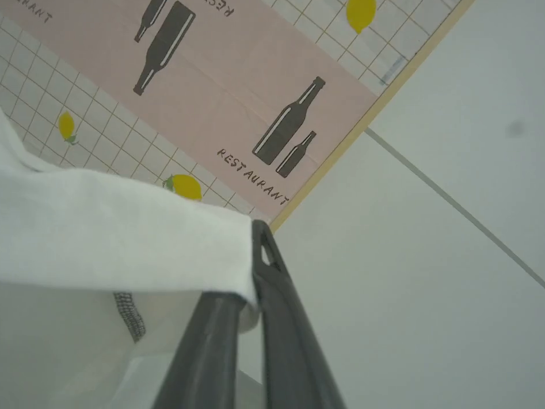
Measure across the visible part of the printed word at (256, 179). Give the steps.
True size: about 17.0 cm
Edges: (219, 150), (285, 202)
Apparent size = sqrt((285 - 219)^2 + (202 - 150)^2) = 84 px
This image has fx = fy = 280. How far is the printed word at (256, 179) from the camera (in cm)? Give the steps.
Distance = focal length * true size / apparent size = 280 * 17.0 / 84 = 56.7 cm
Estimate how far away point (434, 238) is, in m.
0.743
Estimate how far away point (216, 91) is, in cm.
53.5
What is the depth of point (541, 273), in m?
0.744
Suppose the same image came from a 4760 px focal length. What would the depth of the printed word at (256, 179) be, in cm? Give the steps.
Distance = focal length * true size / apparent size = 4760 * 17.0 / 84 = 963.3 cm
